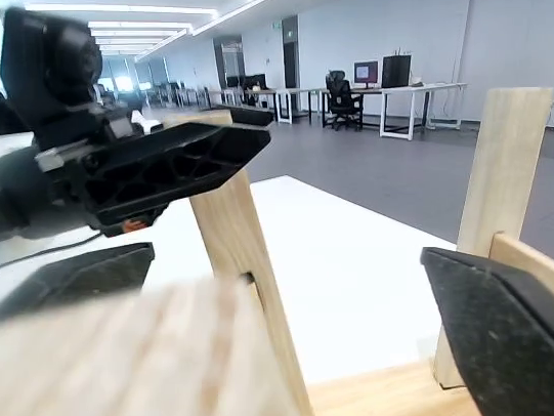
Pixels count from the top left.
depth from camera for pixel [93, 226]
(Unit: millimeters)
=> 165 millimeters or so.
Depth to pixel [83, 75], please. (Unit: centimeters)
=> Looks like 15.4 centimeters.
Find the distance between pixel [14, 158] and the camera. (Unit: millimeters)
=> Around 163 millimeters.
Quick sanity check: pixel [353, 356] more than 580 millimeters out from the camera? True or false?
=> False
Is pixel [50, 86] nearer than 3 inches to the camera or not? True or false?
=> False
